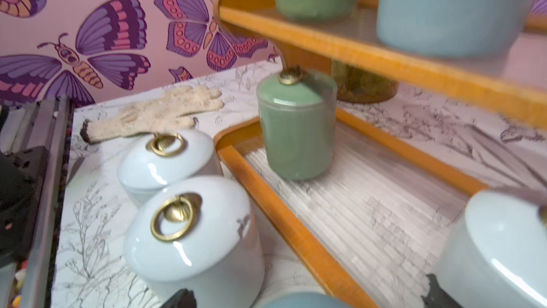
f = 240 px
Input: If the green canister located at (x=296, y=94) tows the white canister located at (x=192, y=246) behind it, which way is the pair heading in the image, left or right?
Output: Right
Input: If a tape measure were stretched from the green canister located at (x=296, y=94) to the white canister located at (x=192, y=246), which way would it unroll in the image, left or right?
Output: Left
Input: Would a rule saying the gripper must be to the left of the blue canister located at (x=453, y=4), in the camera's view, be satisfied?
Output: Yes
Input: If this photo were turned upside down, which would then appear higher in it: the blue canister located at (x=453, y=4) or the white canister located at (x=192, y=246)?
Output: The white canister
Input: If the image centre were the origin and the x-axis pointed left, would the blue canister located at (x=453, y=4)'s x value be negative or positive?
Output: Negative
